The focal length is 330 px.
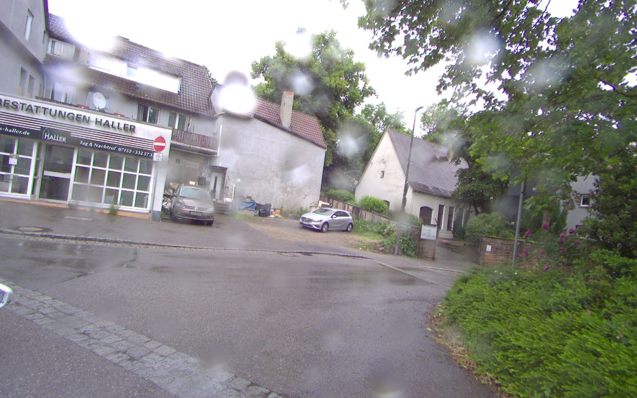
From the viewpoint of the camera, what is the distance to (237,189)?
2535 cm

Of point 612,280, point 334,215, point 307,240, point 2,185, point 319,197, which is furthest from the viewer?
point 319,197

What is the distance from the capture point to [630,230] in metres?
4.03

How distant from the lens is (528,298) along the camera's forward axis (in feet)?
13.7

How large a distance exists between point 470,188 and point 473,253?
765cm

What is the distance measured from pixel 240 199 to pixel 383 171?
665 inches

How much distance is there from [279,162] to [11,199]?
17306 millimetres

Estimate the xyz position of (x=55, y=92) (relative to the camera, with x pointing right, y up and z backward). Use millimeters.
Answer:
(-16361, 6905, -20272)

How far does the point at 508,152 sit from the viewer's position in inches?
314

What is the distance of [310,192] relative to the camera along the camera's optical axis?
93.0 feet

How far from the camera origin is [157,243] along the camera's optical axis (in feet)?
29.3

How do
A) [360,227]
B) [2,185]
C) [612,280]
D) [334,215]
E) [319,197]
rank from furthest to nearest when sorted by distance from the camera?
[319,197], [360,227], [334,215], [2,185], [612,280]

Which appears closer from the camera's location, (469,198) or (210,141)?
(210,141)

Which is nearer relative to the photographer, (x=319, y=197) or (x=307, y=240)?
(x=307, y=240)

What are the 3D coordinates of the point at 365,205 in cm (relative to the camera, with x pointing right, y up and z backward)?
(354, 22, -2541)

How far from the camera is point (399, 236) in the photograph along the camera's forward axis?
59.5ft

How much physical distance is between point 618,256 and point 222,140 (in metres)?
23.9

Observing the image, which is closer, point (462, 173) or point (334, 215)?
point (334, 215)

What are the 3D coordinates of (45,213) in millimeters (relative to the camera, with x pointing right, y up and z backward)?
(-8806, -167, -10519)

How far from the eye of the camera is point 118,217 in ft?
41.8

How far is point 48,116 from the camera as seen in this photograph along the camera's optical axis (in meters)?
12.4

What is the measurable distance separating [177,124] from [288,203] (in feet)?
33.4

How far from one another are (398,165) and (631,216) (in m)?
29.0
